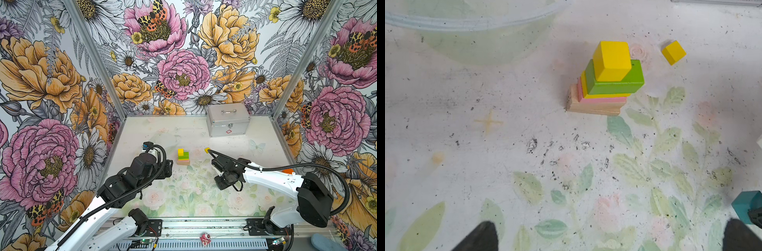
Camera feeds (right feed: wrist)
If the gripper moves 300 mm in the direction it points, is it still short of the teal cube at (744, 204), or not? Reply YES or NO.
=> NO
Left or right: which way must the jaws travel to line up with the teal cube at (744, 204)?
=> Hmm, right.
